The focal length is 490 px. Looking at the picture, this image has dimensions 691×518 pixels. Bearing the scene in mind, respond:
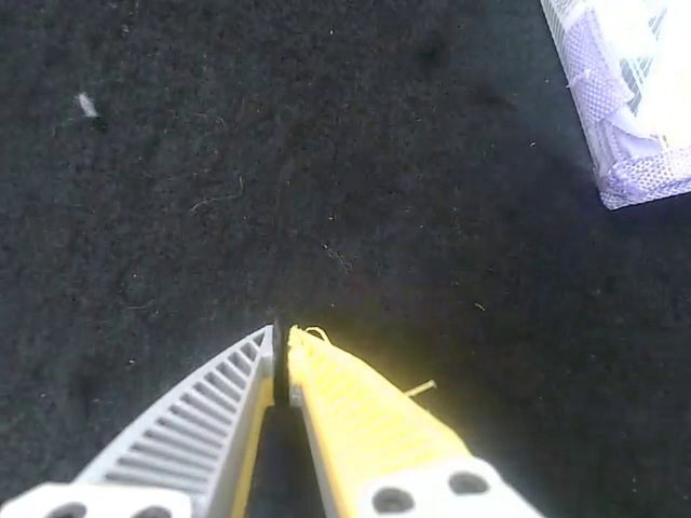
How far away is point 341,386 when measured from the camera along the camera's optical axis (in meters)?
0.104

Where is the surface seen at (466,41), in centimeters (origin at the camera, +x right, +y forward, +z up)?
(4.6, 16.9, 7.2)

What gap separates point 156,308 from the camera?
0.147 m

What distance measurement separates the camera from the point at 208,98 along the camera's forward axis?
0.526 feet

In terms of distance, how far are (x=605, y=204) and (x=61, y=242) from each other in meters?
0.171

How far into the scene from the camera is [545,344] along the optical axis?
0.151 metres

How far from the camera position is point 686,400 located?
0.493 ft

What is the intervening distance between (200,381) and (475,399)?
0.278 feet

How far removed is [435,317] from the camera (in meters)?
0.151

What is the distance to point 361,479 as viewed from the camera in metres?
0.078

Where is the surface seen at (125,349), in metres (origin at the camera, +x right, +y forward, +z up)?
(-0.061, 0.144, -0.028)

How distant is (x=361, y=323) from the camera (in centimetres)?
14.9

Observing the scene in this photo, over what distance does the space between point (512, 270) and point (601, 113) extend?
0.055 m

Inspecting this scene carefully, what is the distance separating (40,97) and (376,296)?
124mm

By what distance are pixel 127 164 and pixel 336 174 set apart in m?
0.065

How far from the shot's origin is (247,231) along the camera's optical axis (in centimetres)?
15.3

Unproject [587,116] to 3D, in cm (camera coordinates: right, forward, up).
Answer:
(8.2, 15.8, 4.4)

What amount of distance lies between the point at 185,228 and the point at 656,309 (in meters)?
0.150
